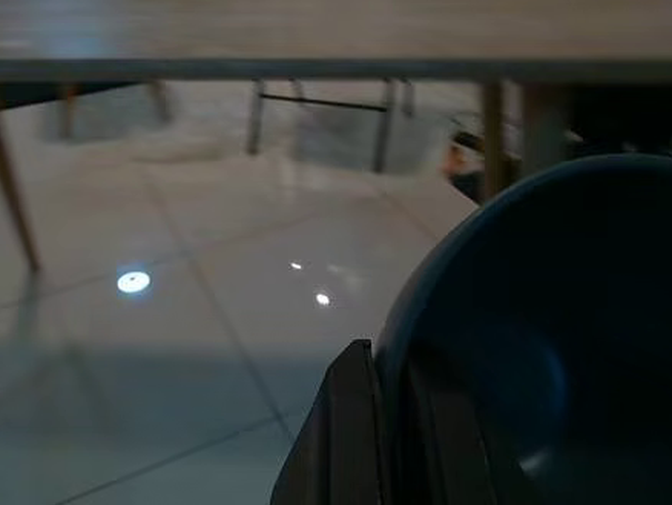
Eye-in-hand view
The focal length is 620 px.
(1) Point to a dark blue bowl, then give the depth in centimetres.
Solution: x=619, y=409, 13.5 centimetres
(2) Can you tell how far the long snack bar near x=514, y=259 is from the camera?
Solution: Not found.
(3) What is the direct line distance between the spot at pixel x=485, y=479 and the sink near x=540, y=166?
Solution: Sink not found.
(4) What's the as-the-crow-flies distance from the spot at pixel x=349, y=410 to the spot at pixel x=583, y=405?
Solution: About 8.0 centimetres.
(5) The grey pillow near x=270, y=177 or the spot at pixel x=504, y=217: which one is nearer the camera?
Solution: Not found.
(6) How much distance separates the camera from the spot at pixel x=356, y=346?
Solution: About 9.3 centimetres.
